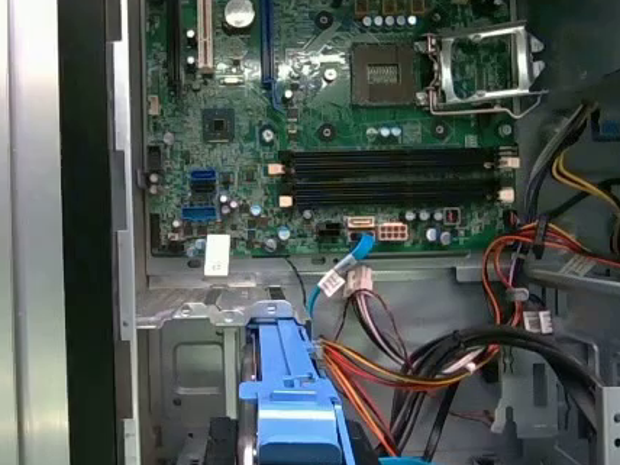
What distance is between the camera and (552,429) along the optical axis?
35.3cm

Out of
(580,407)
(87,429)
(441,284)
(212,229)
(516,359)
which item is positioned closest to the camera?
(87,429)

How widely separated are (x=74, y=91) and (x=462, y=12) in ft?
0.898

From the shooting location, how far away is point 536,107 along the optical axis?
1.305 ft

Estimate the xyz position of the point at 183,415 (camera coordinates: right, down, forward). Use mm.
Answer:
(-87, 125, 388)

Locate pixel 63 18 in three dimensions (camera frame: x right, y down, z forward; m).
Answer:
(-0.096, -0.084, 0.213)

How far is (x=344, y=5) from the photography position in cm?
37.9

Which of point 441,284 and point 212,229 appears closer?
point 212,229

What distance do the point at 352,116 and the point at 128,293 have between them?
21.2 centimetres

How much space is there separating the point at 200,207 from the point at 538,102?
223 millimetres

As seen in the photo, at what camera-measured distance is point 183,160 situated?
0.370 meters

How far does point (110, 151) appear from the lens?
218mm

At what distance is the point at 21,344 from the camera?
383 millimetres

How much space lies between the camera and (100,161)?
21.6 centimetres

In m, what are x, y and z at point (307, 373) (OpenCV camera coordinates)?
(-0.001, 0.039, 0.160)

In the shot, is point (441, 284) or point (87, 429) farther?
point (441, 284)

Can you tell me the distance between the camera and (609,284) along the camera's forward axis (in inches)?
11.33

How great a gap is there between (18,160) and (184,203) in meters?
0.125

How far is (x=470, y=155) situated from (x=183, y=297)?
0.676 ft

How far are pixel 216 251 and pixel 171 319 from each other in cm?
8.3

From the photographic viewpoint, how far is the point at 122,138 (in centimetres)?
22.2

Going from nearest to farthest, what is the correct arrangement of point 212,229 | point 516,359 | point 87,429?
1. point 87,429
2. point 516,359
3. point 212,229

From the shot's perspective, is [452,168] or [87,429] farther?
[452,168]
